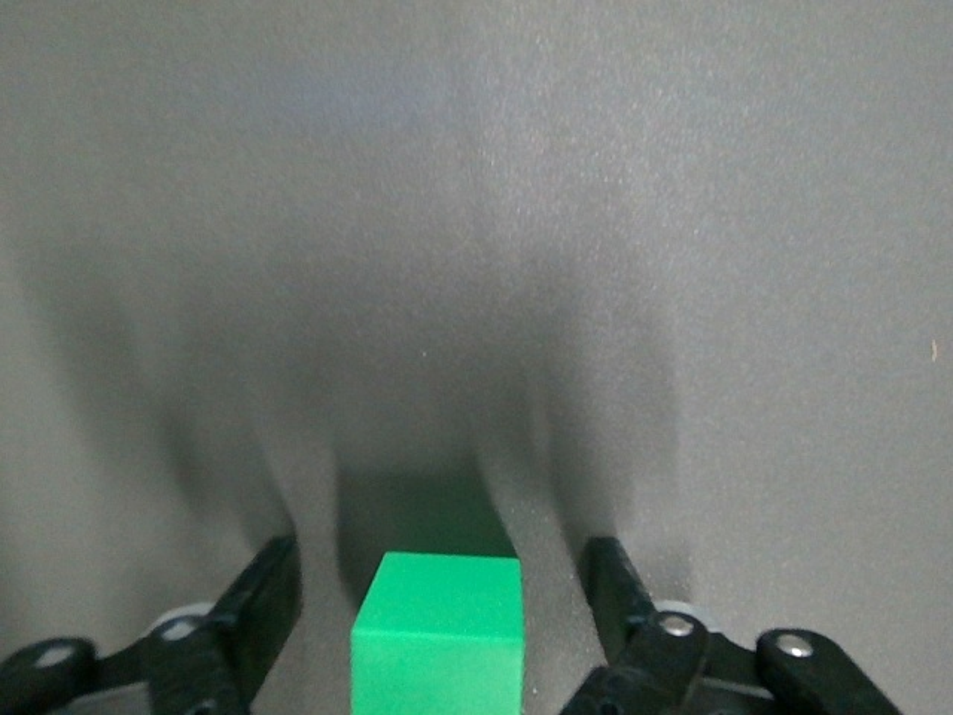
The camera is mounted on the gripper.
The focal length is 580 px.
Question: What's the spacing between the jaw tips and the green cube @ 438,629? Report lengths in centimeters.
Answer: 5.0 centimeters.

